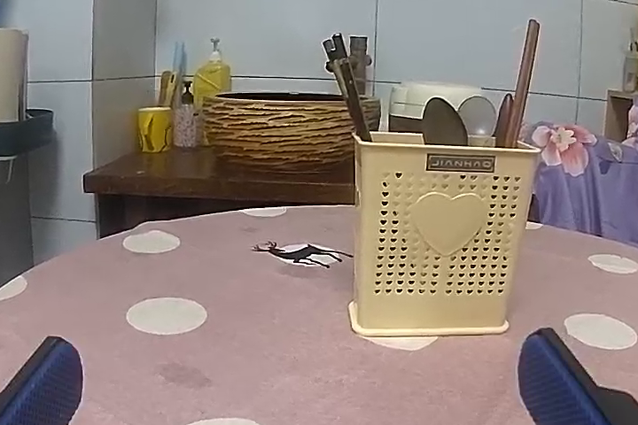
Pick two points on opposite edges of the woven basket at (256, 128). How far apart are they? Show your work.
Physical span ≈ 14.4 cm
Edge pixels: (279, 93), (279, 168)
Span in the image = 168 - 93 = 75 px
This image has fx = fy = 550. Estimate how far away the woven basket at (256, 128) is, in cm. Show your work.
Distance from the camera = focal length * physical span / span in the image = 550 * 14.4 / 75 = 105.6 cm
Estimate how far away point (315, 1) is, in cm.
137.7
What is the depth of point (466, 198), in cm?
39.3
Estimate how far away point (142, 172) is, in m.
1.043
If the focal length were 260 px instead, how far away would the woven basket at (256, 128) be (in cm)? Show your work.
Distance from the camera = focal length * physical span / span in the image = 260 * 14.4 / 75 = 49.9 cm
